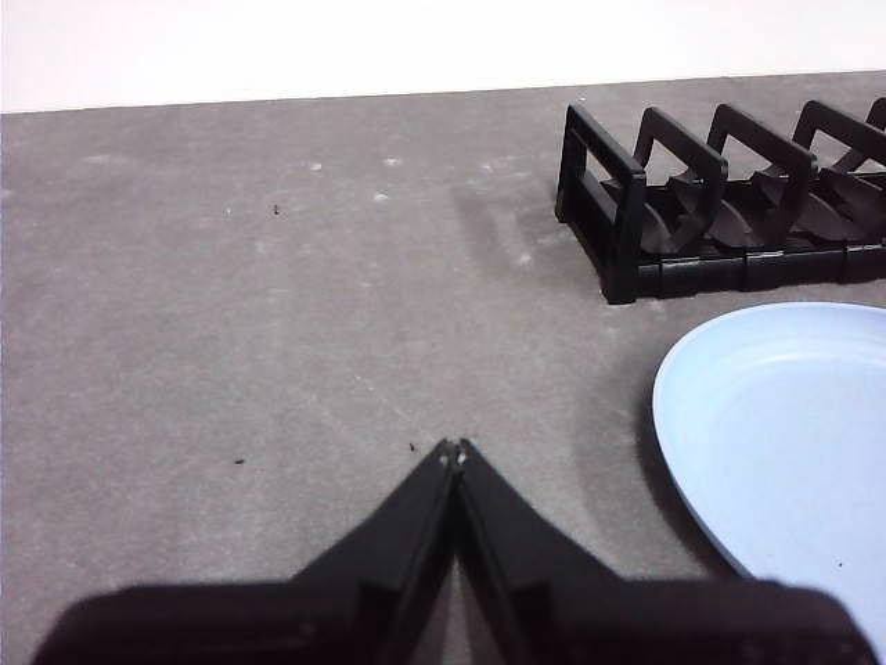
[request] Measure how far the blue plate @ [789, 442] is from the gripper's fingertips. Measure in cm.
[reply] approx. 19.7 cm
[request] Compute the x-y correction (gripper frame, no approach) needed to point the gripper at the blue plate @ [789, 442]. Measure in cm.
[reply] right 14.2 cm / down 6.5 cm
